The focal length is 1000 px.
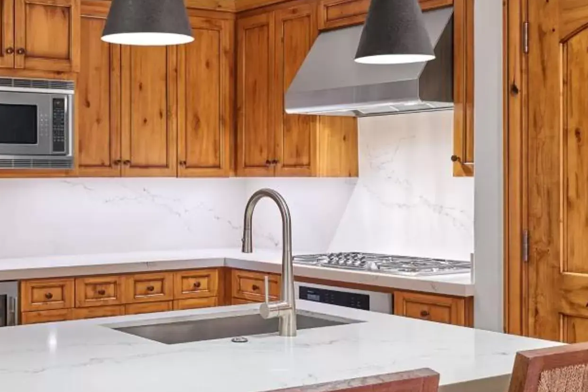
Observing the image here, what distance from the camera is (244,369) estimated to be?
7.35 feet

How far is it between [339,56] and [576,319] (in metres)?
1.75

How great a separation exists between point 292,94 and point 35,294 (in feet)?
5.23

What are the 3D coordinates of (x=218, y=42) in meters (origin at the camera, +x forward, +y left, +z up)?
(5.58, 0.43, 0.85)

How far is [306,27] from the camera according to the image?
16.9 feet

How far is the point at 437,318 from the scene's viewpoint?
4.16 metres

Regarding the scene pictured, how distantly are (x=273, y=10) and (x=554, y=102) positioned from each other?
199 centimetres

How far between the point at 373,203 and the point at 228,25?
1.27 meters

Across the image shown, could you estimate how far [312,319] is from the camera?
3.14 meters

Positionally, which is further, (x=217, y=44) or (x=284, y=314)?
(x=217, y=44)

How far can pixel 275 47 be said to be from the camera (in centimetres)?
536

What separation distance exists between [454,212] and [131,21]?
10.5 feet

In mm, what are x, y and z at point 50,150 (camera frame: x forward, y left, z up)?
(4793, 1191, 228)

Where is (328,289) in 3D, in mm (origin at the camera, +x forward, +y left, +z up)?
(4605, -153, -430)

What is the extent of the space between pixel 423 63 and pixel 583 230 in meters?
1.03

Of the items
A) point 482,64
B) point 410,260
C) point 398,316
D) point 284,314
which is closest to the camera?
point 284,314

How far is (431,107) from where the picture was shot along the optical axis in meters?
4.52

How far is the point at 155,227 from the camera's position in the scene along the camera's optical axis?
5668 mm

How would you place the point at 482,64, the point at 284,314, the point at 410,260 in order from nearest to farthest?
the point at 284,314
the point at 482,64
the point at 410,260

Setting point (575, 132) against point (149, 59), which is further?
point (149, 59)

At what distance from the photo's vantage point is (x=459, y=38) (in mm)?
4348

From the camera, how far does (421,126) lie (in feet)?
17.1
